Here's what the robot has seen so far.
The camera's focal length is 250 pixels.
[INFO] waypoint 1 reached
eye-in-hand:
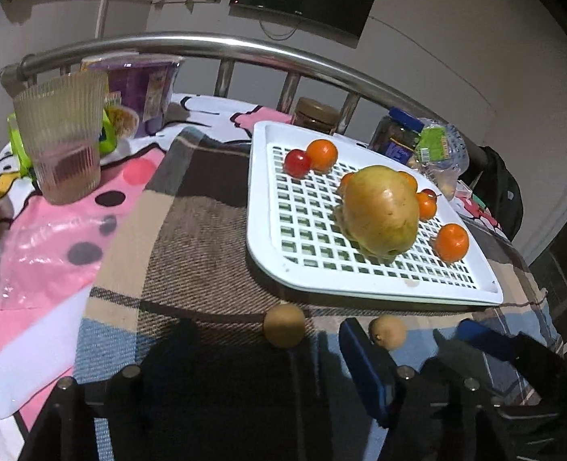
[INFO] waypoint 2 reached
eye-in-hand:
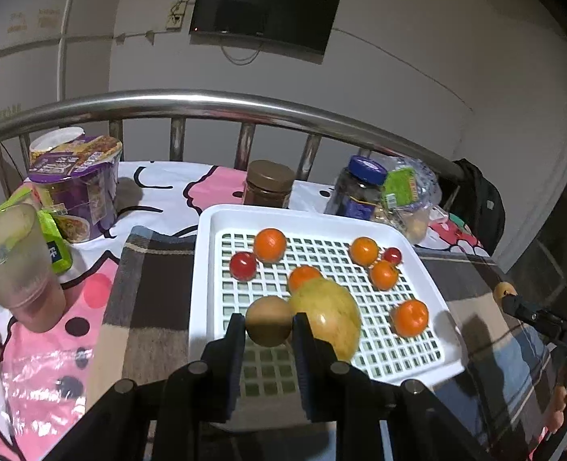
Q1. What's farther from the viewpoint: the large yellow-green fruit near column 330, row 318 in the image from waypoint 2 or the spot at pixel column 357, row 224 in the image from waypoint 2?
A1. The spot at pixel column 357, row 224 in the image from waypoint 2

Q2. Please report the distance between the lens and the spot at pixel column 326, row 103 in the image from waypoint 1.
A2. 51.4 cm

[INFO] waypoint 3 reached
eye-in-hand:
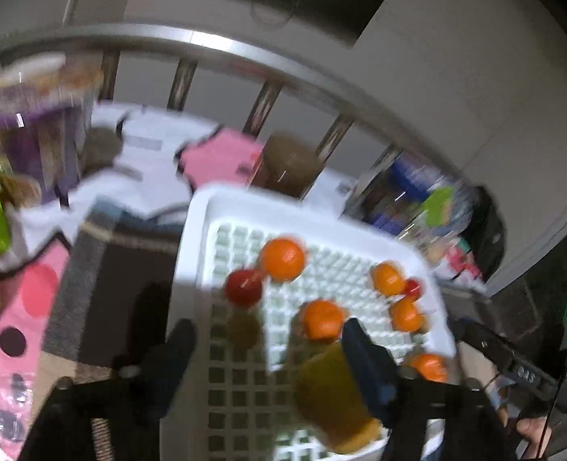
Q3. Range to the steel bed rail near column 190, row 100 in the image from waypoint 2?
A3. 40.1 cm

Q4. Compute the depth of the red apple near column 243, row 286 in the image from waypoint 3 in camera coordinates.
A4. 16.2 cm

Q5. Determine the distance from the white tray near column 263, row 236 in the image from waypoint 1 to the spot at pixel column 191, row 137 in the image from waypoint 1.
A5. 19.4 cm

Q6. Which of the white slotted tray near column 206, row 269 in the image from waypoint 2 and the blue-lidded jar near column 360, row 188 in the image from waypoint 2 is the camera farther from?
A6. The blue-lidded jar

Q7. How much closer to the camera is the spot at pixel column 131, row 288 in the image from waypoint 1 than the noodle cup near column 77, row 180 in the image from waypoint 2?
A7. 7.2 cm

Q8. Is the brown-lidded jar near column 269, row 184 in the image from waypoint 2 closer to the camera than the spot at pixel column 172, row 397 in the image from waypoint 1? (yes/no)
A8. No

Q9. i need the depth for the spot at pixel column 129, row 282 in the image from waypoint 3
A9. 15.4 cm

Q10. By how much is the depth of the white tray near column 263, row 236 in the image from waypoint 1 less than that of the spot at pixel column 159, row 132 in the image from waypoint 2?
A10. 117.5 cm

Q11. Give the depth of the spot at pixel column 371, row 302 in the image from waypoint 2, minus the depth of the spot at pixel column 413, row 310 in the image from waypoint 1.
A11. 8.9 cm

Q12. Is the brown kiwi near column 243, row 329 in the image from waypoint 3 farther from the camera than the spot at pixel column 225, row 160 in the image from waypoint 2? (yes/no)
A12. No

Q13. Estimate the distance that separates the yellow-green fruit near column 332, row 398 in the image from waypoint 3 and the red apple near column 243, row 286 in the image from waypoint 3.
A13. 9.2 cm

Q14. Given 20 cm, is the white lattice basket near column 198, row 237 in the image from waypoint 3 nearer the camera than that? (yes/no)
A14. Yes

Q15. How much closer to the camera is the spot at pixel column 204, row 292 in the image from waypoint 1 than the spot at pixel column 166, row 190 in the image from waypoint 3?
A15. 8.8 cm

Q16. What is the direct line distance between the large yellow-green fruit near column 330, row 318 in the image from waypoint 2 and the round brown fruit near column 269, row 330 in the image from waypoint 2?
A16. 7.3 cm

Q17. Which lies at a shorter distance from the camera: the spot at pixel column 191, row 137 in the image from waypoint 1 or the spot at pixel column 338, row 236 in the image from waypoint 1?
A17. The spot at pixel column 338, row 236 in the image from waypoint 1

